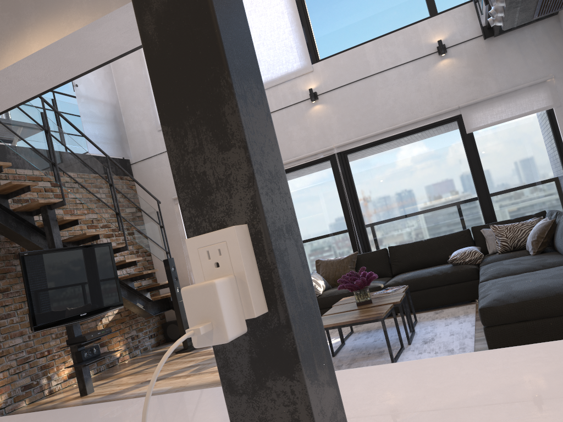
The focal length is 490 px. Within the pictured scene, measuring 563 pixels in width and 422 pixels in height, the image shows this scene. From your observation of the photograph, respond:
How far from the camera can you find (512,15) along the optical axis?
425 cm

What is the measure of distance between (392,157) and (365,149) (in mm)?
367

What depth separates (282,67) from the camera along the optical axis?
6766 mm

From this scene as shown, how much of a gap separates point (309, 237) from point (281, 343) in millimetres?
6306

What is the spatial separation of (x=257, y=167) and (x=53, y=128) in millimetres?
5353

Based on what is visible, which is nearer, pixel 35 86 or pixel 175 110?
pixel 175 110

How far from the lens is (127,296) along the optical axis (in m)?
6.33

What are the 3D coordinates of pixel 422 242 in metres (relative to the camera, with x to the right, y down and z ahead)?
(1.65, 0.28, 5.71)

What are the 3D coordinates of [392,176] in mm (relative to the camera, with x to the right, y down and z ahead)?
(1449, -552, 6344)

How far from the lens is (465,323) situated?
4.06m

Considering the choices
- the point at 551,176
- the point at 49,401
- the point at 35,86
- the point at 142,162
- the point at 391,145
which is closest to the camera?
the point at 35,86

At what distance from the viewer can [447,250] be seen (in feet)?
18.1

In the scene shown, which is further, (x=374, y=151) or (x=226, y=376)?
(x=374, y=151)

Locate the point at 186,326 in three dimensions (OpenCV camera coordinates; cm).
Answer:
(-122, 139, 627)

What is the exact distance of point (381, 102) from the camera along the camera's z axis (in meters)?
6.28

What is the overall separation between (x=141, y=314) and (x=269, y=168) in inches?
253

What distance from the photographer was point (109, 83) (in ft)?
25.3

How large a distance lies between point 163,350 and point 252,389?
6.62m

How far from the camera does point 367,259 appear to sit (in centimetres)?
593

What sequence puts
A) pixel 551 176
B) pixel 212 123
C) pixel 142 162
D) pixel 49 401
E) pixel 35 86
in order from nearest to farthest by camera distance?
pixel 212 123 → pixel 35 86 → pixel 49 401 → pixel 551 176 → pixel 142 162

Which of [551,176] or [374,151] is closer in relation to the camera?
[551,176]

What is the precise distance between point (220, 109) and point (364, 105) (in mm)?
6102

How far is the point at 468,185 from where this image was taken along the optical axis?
6003mm
